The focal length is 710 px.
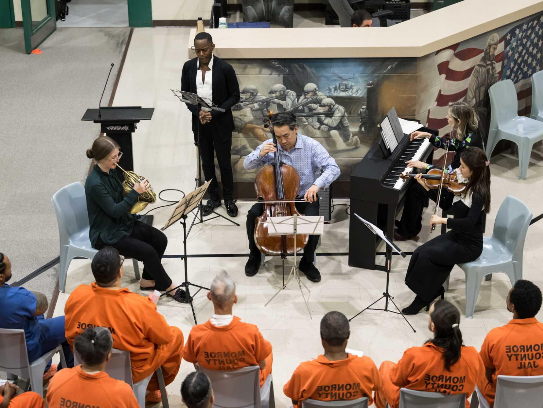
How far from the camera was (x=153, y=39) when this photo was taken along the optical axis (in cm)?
1059

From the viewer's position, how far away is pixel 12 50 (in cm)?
1002

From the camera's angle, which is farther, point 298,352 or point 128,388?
point 298,352

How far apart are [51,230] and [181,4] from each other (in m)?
5.82

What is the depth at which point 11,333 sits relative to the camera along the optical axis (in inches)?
153

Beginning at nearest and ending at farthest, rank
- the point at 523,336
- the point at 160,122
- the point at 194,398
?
the point at 194,398 < the point at 523,336 < the point at 160,122

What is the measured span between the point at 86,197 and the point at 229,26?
4772 millimetres

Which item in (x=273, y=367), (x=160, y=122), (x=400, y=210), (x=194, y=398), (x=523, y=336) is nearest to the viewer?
(x=194, y=398)

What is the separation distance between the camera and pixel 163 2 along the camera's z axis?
434 inches

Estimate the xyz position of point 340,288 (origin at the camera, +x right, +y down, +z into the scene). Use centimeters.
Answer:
(54, 66, 555)

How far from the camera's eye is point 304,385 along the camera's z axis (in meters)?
3.46

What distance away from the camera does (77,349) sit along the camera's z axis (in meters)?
3.31

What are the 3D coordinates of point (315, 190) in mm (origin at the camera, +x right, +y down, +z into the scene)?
(340, -103, 5443)

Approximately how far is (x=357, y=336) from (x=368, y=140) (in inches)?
89.1

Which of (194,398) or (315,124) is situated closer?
(194,398)

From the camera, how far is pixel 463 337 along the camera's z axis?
4.95 metres

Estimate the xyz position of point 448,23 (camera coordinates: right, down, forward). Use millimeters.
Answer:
(1663, -1700, 6670)

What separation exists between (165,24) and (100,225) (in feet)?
22.1

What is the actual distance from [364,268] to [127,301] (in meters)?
2.49

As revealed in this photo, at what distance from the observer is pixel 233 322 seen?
3691mm

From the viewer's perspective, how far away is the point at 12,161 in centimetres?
734

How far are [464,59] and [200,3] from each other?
5.52 meters

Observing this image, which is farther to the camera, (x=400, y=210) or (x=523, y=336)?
(x=400, y=210)
